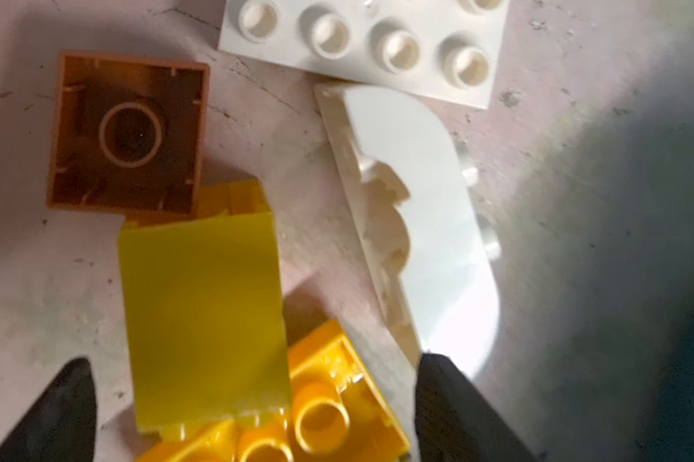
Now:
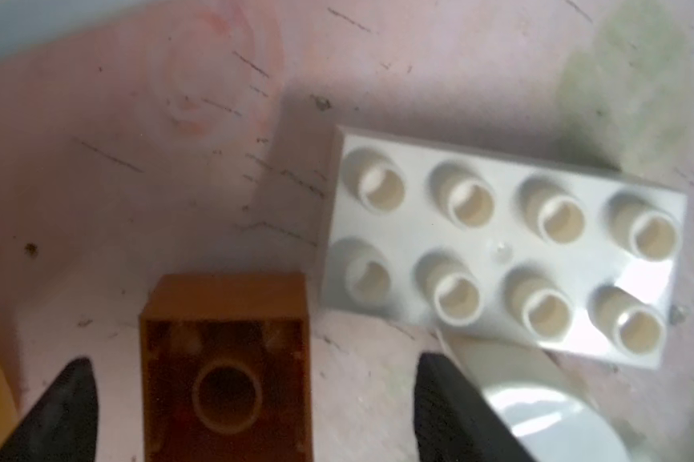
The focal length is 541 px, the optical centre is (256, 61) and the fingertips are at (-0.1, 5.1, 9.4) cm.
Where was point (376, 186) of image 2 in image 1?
out of view
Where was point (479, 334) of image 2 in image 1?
[349, 75]
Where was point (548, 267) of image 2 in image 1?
[406, 22]
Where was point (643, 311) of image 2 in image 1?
[476, 52]
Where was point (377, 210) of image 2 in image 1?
out of view
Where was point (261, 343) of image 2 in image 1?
[164, 85]
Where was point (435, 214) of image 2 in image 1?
out of view
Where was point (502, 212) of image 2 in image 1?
out of view
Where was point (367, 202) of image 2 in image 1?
out of view
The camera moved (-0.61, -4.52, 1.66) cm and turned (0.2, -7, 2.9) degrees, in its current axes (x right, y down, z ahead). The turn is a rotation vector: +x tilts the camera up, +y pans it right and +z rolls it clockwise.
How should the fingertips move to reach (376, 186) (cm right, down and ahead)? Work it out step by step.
In image 1: out of view, so can't triangulate
Depth by eye ≈ 10.0 cm
Right of the camera ≈ 2.2 cm
Down from the camera ≈ 2.1 cm
From the fingertips = (right, down, depth) - fingertips = (2.2, 2.1, 10.0) - (-0.1, 5.1, 9.4) = (2.3, -3.0, 0.6) cm
Between the fingers? no
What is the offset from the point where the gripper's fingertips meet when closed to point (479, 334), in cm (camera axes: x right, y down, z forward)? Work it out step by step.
In image 1: (349, 75)
Lens distortion: small
Without the rotation = (349, 75) rotated by (-0.2, 7, -2.9) degrees = (420, 71)
Disparity in y = 71 - 334 = -263 px
Pixels from centre = 71 - 61 = 10 px
Depth = (focal length * move down - pixels from centre * move ahead) / disparity = (541 * (-4.52) - 10 * 1.66) / (-263) = (-2445.32 - 16.6) / (-263) = -2461.92 / (-263) = 9.4 cm
Right of the camera ≈ 3.9 cm
Down from the camera ≈ 4.4 cm
From the fingertips = (right, down, depth) - fingertips = (3.9, 4.4, 9.4) - (-0.1, 5.1, 9.4) = (4.0, -0.7, 0.0) cm
Between the fingers? maybe
